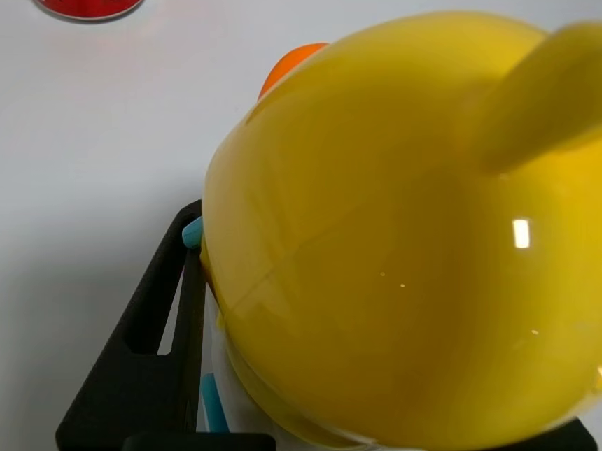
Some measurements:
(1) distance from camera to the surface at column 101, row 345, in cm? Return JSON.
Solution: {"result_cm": 14.1}
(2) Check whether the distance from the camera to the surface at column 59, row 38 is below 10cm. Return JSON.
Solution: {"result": false}
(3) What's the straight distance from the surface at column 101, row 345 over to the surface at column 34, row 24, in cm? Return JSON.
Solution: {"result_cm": 17.4}
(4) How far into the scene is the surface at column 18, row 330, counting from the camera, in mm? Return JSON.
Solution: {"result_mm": 138}
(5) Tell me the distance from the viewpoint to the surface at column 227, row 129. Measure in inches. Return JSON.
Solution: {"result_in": 8.0}
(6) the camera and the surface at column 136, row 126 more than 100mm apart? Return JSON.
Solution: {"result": true}
